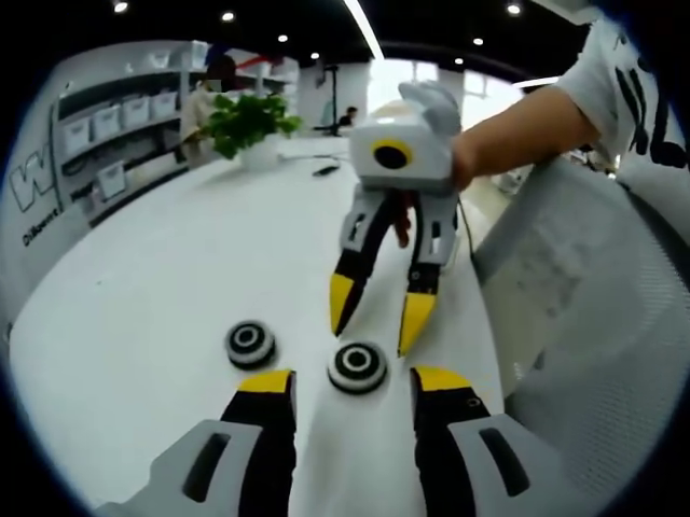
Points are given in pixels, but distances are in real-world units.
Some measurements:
Between the spot at pixel (431, 172) and the spot at pixel (492, 107), the distance is 5487 millimeters.
Taking the spot at pixel (305, 335) as the reference, the spot at pixel (492, 107) is farther away by 3153 millimeters.
Of the spot at pixel (455, 379) and the spot at pixel (431, 172), the shallower in depth is the spot at pixel (455, 379).
Judging by eye, the spot at pixel (316, 406) is 139 millimeters from the camera.
The spot at pixel (408, 72) lies at roughly 3495 millimeters from the camera.
